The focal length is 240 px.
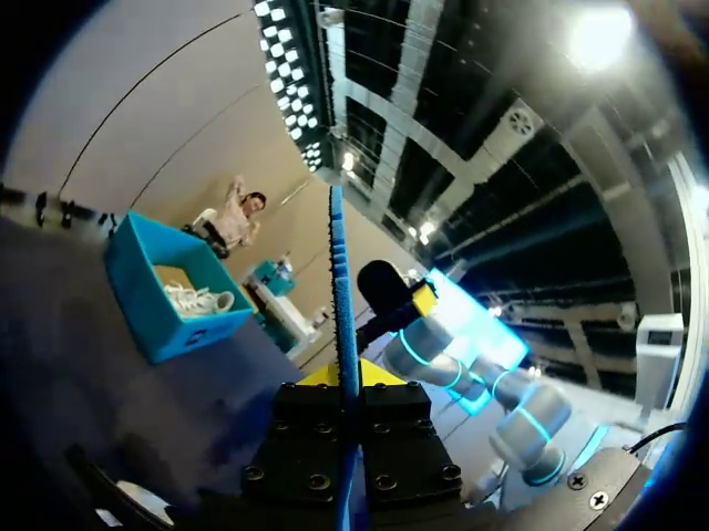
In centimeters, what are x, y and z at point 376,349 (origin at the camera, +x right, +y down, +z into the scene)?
(22.6, 74.0, 213.3)

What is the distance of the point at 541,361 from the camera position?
4887mm

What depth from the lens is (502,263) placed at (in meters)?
5.03

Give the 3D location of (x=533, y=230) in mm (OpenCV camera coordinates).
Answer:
(3798, -851, 3785)

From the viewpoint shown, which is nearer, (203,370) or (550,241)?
(203,370)

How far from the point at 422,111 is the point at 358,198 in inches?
150.47

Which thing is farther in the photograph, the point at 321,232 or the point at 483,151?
the point at 483,151

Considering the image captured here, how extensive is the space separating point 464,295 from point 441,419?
4.262ft

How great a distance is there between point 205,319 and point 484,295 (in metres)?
7.17

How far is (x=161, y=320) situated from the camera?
1.005 ft

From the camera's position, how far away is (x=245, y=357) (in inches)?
25.79

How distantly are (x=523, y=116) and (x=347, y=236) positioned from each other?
363.0 cm

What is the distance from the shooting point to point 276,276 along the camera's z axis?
6.027ft

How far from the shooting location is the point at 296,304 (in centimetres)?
234.6

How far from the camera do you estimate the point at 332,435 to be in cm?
6.8

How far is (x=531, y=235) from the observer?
388.6cm

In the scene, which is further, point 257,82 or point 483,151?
point 483,151

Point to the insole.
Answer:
[337, 287]
